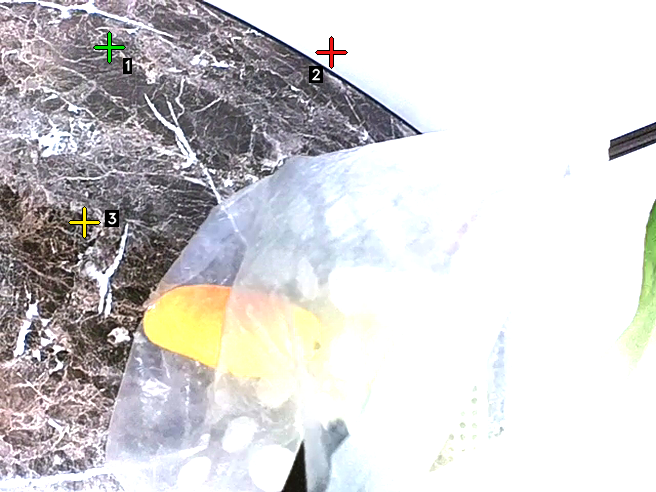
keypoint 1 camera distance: 10 inches
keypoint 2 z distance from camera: 18 inches
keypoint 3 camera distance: 9 inches
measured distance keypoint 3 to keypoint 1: 7 inches
